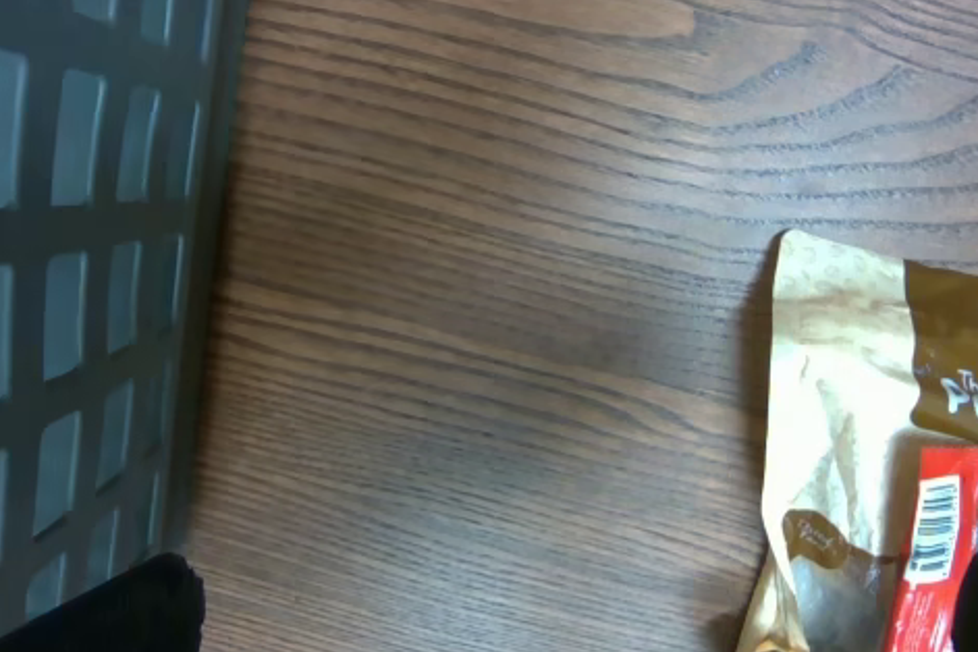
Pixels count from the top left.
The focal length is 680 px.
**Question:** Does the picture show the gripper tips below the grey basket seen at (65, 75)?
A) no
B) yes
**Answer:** B) yes

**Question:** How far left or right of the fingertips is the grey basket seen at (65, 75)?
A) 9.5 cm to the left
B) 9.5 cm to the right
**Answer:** A) 9.5 cm to the left

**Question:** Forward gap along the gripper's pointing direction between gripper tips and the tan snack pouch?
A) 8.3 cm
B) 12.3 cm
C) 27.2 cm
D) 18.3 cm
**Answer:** B) 12.3 cm

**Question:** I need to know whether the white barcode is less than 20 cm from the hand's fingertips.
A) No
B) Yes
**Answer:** B) Yes

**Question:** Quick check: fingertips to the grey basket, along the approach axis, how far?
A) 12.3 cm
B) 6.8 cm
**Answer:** B) 6.8 cm

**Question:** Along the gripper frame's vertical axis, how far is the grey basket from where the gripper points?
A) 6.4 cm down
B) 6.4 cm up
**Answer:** B) 6.4 cm up

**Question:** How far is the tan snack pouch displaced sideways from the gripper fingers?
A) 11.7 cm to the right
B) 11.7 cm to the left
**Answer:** A) 11.7 cm to the right

